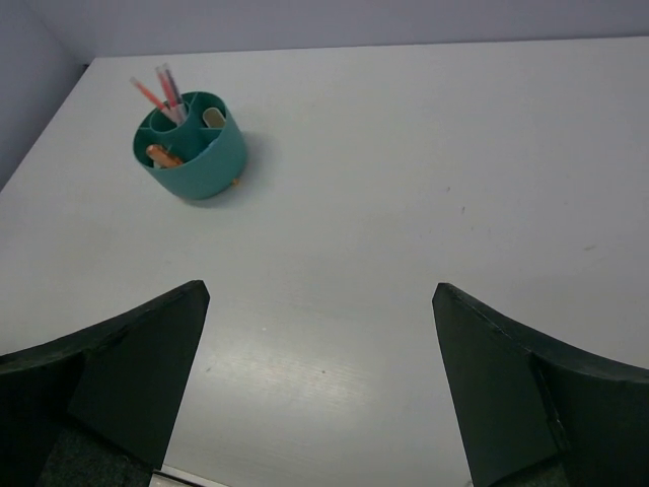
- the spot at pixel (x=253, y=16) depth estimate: 712 millimeters
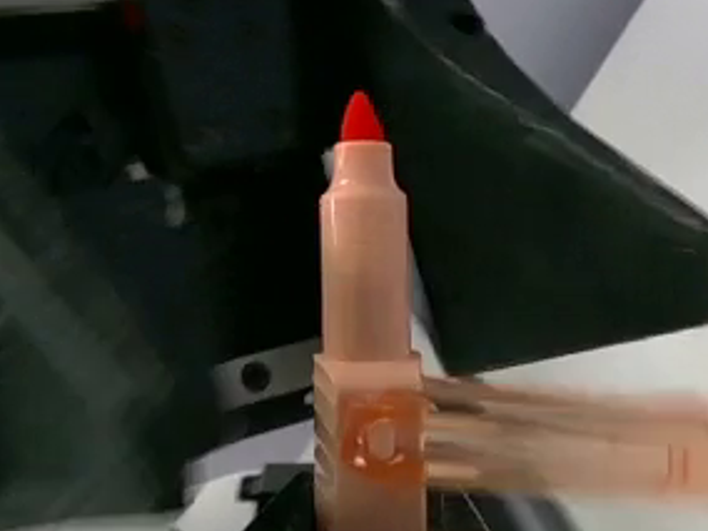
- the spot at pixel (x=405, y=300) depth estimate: 121 millimeters
